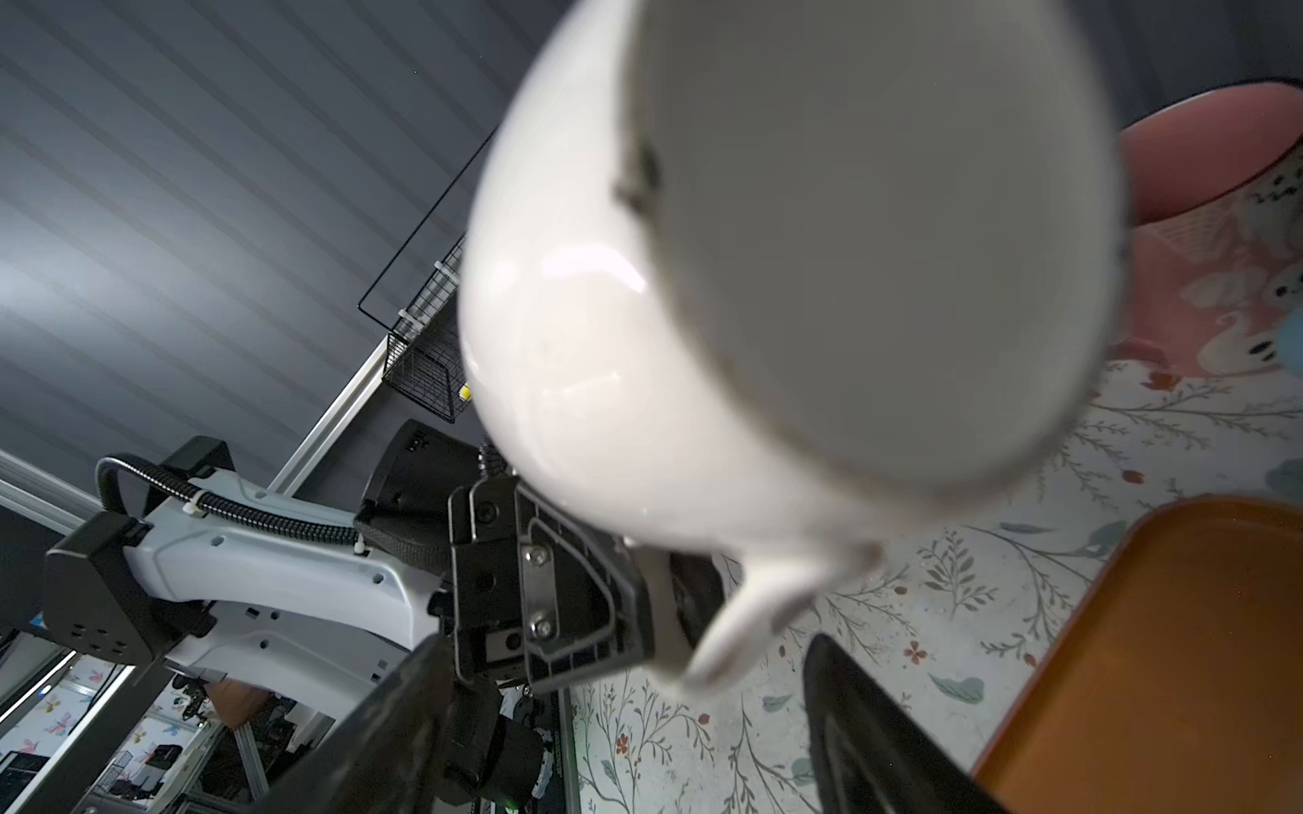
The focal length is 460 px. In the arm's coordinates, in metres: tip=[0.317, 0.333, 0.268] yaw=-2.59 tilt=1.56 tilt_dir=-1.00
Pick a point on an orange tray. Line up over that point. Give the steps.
Orange tray: pixel (1156, 719)
Spot straight below the gripper: (650, 676)
Error right in the picture ≈ 0.085 m
Error up in the picture ≈ 0.054 m, after correcting for the viewing angle (in raw pixels, the point is below the landing spot)
Picture right, in the arm's axes = (cos(yaw), sin(yaw)) = (cos(-2.59), sin(-2.59)) = (-0.852, -0.524)
Picture up, in the arm's axes = (-sin(yaw), cos(yaw)) = (0.524, -0.852)
Move = error right · picture right + error up · picture up = 0.085 · (-0.852, -0.524) + 0.054 · (0.524, -0.852) = (-0.044, -0.091) m
New position = tip + move = (0.317, 0.333) + (-0.044, -0.091) = (0.273, 0.242) m
Distance to move = √((-0.044)² + (-0.091)²) = 0.101 m
Lined up to begin with (within 0.02 m)? 0.101 ≥ 0.02, so no
